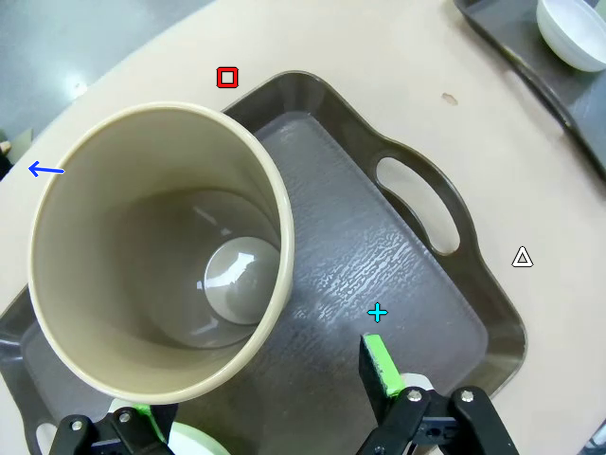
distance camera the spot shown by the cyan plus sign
approx. 0.237 m
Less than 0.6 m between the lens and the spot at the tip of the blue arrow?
yes
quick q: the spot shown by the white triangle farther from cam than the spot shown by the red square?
no
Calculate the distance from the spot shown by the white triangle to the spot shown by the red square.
approx. 0.297 m
